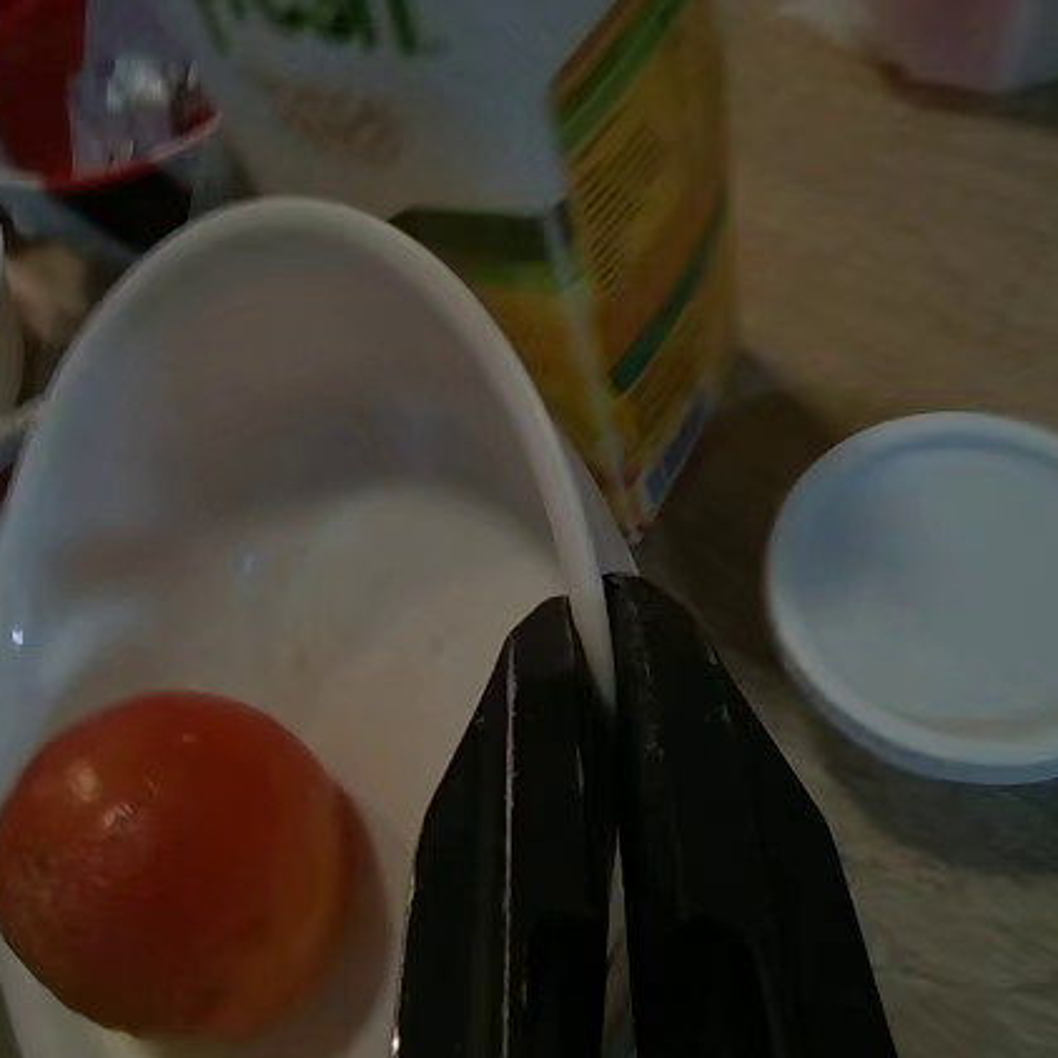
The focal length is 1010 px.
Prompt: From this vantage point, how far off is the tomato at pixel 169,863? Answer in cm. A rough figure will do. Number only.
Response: 14

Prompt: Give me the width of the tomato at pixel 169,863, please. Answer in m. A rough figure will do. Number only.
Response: 0.05

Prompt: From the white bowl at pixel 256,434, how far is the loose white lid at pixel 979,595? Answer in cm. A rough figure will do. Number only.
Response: 13

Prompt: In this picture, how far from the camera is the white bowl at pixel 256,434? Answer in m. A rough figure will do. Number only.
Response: 0.17

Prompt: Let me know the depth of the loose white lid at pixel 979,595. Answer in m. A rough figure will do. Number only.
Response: 0.18

